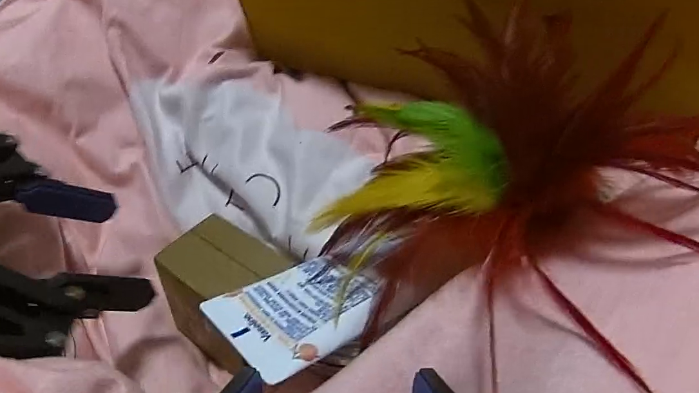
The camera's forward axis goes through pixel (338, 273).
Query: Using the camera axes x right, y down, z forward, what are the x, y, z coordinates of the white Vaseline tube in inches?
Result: [-0.8, 0.8, 7.1]
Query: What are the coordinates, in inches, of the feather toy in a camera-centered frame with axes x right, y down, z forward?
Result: [2.4, -1.4, 6.2]
